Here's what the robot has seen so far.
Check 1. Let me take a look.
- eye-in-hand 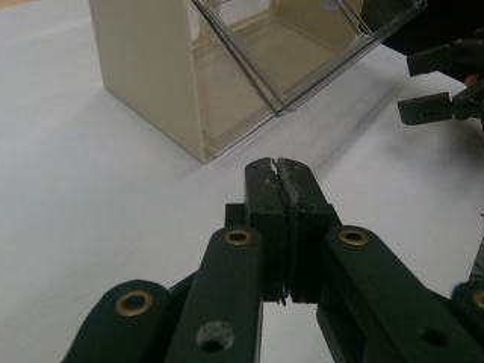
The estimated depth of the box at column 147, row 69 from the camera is 23.8 cm.
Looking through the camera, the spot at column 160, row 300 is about 6.0 cm away.
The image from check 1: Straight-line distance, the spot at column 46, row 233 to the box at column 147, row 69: 13.1 cm.
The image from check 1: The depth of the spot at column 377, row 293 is 5.7 cm.
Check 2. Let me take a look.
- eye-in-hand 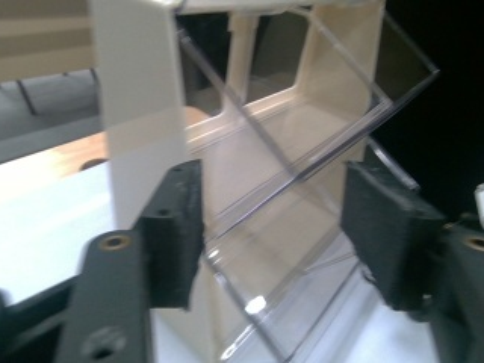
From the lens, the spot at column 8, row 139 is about 169.9 cm away.
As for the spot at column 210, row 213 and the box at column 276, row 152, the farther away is the spot at column 210, row 213.
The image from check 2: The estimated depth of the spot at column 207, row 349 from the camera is 25.2 cm.
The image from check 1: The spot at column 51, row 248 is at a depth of 19.9 cm.
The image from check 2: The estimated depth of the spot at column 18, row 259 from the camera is 31.8 cm.
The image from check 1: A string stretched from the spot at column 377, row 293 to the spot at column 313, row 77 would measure 18.6 cm.
